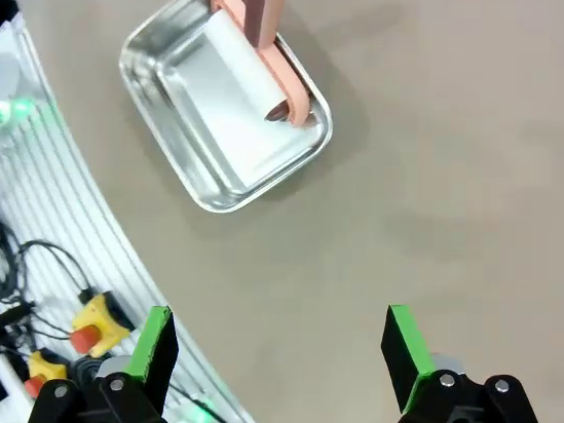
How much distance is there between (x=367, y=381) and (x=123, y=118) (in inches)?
14.63

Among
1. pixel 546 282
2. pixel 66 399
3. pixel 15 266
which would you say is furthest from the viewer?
pixel 15 266

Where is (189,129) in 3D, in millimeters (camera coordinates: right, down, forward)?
(-88, -78, 342)

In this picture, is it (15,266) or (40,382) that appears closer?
(40,382)

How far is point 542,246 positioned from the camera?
11.59 inches

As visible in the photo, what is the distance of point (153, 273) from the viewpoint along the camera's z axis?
376mm

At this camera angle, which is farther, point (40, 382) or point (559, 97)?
point (40, 382)

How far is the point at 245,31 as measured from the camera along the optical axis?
25.7cm

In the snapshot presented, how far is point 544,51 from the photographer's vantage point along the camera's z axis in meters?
0.269

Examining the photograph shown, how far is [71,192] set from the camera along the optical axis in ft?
1.841

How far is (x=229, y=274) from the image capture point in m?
0.359

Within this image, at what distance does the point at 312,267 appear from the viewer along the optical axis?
34.2cm

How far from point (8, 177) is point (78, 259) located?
0.240 m

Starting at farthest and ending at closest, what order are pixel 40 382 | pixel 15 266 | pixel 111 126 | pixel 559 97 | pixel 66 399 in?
pixel 15 266
pixel 40 382
pixel 111 126
pixel 559 97
pixel 66 399

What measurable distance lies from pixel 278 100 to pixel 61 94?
28.4 centimetres

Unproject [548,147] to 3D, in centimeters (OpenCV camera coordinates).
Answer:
(24.7, -6.2, 28.2)

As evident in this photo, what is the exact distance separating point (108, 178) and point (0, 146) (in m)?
0.432

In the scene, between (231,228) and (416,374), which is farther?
(231,228)

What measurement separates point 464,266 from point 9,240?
774mm

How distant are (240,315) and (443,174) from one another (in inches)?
9.26

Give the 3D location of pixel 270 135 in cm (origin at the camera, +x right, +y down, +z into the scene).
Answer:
(-1.0, -6.9, 33.5)

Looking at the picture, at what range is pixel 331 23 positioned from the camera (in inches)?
12.22

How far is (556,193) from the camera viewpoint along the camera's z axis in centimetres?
28.5
